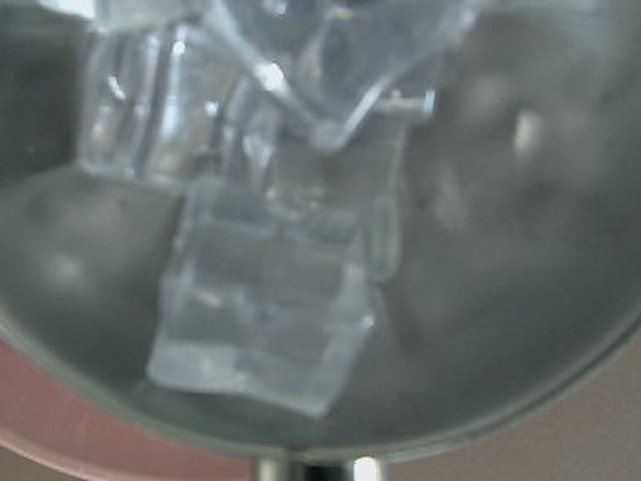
Where along the depth axis is the surface at x=286, y=340, counting from the camera?
102 millimeters.
Where along the depth axis is the surface at x=317, y=146, counting from the camera?
132 millimeters.
Where along the depth axis is the surface at x=193, y=323, counting from the camera?
106 millimeters.
Where along the depth axis is the surface at x=552, y=207, counting from the camera?
160 millimeters.
Where along the depth axis is the surface at x=48, y=474, counting from the camera?
257 millimeters.
